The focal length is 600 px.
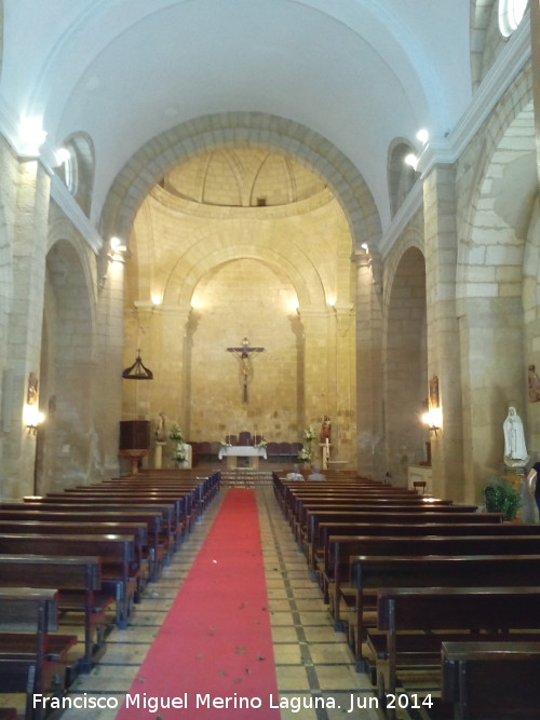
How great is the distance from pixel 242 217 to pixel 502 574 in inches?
837

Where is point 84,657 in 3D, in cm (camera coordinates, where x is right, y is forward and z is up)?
(-120, 384, -192)

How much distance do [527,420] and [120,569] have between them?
7.31 meters

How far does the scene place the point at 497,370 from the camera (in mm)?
9961

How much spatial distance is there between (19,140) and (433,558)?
31.7ft

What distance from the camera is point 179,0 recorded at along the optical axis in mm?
11750

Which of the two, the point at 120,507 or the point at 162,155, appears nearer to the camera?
the point at 120,507

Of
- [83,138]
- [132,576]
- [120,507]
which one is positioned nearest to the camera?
[132,576]

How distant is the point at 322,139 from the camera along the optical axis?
53.5 feet

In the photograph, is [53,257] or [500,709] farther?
[53,257]

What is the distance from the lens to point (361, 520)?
241 inches

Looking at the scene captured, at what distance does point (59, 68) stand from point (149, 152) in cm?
558

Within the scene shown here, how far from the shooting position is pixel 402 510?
6965mm

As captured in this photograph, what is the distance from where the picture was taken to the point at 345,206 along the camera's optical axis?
1648 centimetres

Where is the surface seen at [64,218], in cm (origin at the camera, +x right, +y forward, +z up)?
(-436, 1262, 300)

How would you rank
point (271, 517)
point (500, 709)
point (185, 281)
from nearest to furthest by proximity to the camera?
point (500, 709) → point (271, 517) → point (185, 281)

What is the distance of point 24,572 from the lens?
3.62 metres

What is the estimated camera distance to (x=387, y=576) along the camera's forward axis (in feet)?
12.7

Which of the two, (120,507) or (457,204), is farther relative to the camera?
(457,204)

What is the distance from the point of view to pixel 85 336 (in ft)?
47.6

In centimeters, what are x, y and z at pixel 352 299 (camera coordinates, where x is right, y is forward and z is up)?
(320, 2308, 234)

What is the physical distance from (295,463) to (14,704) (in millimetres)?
19394

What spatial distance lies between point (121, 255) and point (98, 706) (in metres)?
13.8
